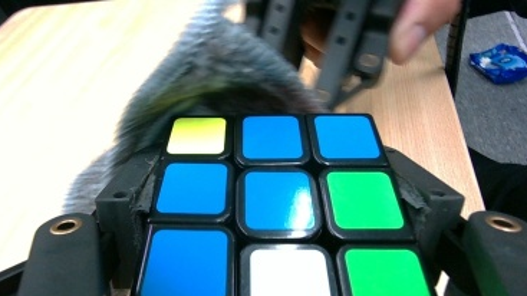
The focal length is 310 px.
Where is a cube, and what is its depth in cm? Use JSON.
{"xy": [277, 216], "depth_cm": 7.5}
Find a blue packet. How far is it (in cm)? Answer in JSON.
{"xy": [507, 61], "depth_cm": 113.5}
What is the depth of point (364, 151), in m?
0.087
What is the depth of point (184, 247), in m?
0.070
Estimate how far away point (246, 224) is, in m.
0.074
